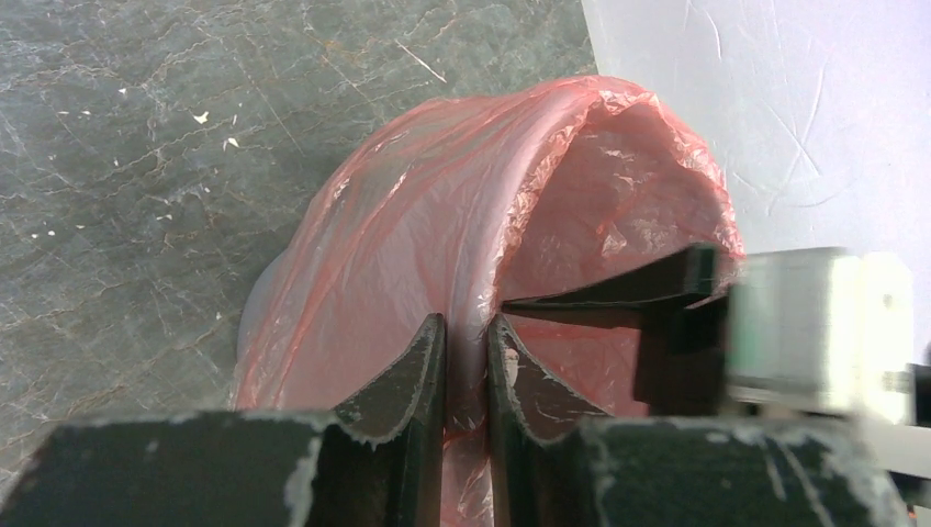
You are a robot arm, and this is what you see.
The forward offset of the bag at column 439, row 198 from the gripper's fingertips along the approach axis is 4.3cm.
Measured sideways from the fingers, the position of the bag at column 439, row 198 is 0.9cm left.
